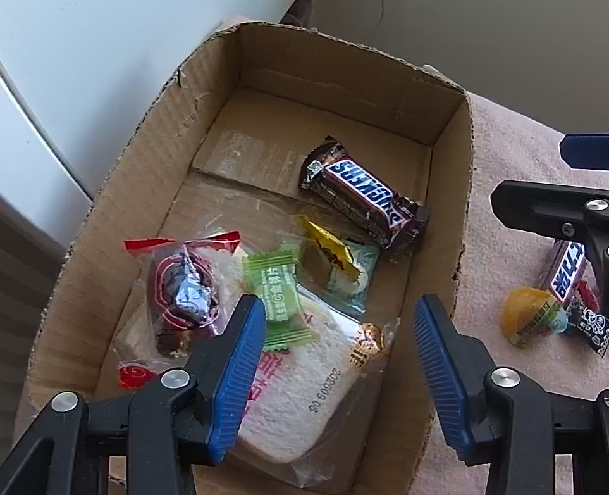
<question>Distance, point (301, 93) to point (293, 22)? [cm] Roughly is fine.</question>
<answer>about 48 centimetres</answer>
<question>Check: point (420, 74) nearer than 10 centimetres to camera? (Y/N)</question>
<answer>N</answer>
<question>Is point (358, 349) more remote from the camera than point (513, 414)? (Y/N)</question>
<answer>Y</answer>
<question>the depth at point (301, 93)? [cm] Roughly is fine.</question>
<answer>about 26 centimetres</answer>
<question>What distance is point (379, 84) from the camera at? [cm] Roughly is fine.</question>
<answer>about 23 centimetres</answer>
